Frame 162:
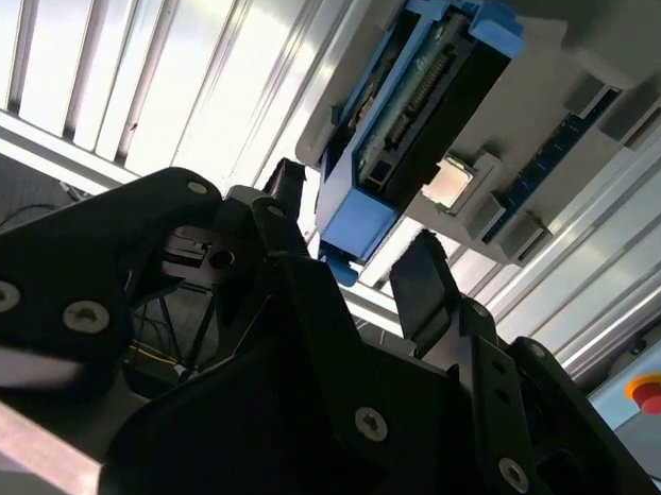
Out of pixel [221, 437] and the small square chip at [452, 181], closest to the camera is pixel [221, 437].
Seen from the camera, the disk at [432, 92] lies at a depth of 14.5cm.
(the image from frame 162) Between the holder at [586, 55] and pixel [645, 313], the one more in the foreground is the holder at [586, 55].
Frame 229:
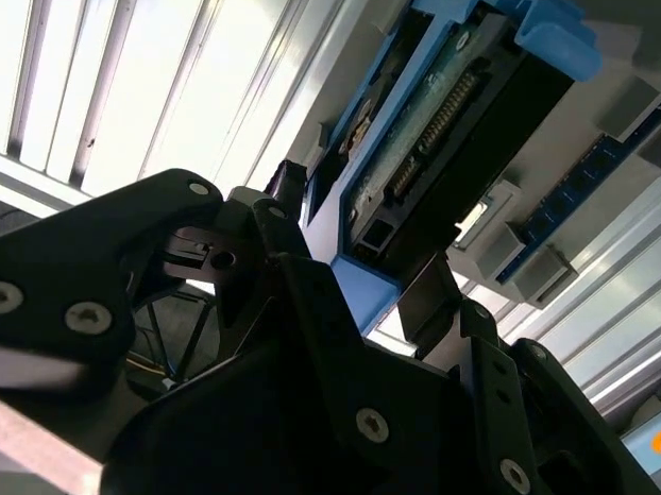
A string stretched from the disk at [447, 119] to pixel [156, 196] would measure 7.0cm.
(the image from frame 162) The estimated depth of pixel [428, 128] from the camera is 15.2cm.
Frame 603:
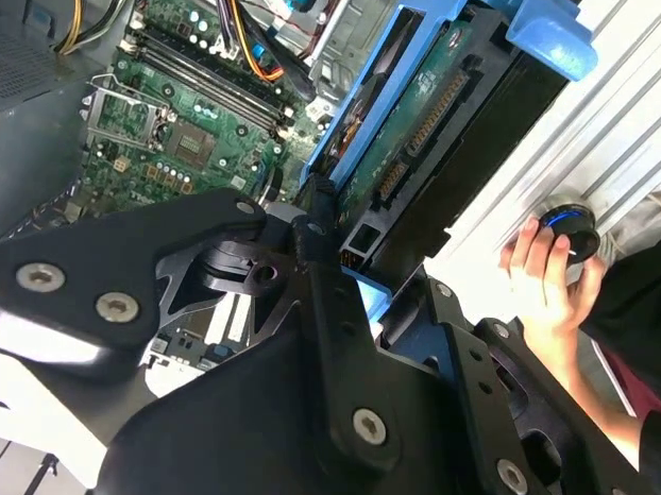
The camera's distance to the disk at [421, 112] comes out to 10.6cm.
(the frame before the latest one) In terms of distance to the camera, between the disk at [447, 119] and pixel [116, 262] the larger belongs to the disk at [447, 119].
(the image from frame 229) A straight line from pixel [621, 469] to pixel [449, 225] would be 6.3cm long.
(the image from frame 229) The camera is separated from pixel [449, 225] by 11.1cm.
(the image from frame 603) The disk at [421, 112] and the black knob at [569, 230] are 38.9cm apart.
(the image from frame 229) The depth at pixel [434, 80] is 11.4cm.
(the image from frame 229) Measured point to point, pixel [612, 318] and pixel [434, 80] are 31.0cm apart.
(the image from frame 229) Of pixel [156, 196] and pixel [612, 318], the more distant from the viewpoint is pixel [612, 318].
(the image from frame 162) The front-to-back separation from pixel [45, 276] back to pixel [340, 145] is 19.9cm.
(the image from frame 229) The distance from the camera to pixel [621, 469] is 8.4cm.
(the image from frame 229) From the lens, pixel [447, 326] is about 12.0cm away.
